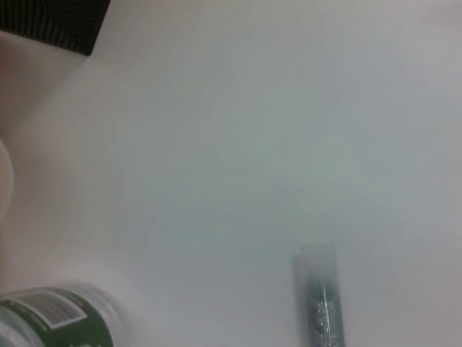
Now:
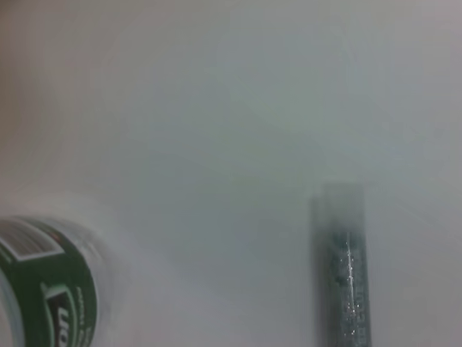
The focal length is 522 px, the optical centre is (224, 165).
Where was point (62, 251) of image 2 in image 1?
[85, 316]
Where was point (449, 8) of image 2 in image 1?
[397, 93]
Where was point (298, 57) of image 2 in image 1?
[274, 139]
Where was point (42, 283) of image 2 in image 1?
[70, 345]
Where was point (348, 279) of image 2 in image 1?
[325, 327]
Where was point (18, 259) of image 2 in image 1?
[51, 328]
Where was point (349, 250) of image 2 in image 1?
[325, 301]
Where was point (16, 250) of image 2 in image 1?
[50, 320]
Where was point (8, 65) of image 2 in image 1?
[38, 159]
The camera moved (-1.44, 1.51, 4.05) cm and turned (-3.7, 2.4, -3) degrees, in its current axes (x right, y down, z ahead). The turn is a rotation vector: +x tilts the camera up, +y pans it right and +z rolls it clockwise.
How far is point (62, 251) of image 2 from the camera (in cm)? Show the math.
In image 1: (85, 316)
Lens distortion: small
Without the rotation = (85, 316) rotated by (3.7, -2.4, 3) degrees = (57, 274)
Parallax in y = 274 − 251 = 23 px
Pixels from centre = 274 − 165 = 109 px
Depth = (focal length × move down − pixels from centre × move ahead) ÷ parallax = (522 × 1.51 − 109 × 4.05) ÷ 23 = (788.22 − 441.45) ÷ 23 = 346.77 ÷ 23 = 15.1 cm
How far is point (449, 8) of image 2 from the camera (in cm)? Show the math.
In image 1: (397, 93)
Lens distortion: small
Without the rotation = (397, 93) rotated by (3.7, -2.4, 3) degrees = (379, 68)
Parallax in x = 379 − 449 = -70 px
Pixels from centre = 379 − 224 = 155 px
Depth = (focal length × move right − pixels from centre × move ahead) ÷ parallax = (522 × (-1.44) − 155 × 4.05) ÷ (-70) = (-751.68 − 627.75) ÷ (-70) = -1379.43 ÷ (-70) = 19.7 cm
